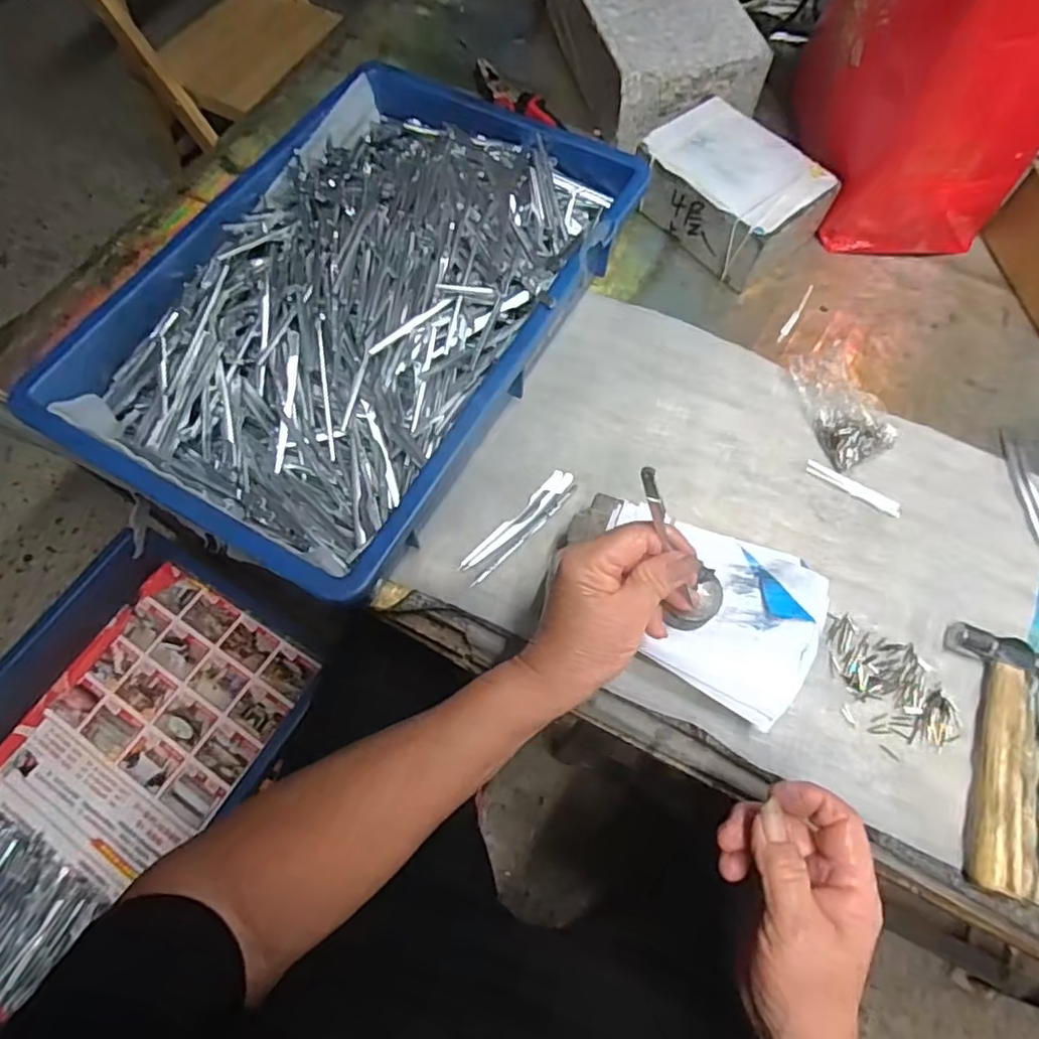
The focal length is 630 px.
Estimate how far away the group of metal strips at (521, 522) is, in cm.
47.2
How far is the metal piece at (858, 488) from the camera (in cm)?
48.3
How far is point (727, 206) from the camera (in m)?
0.530
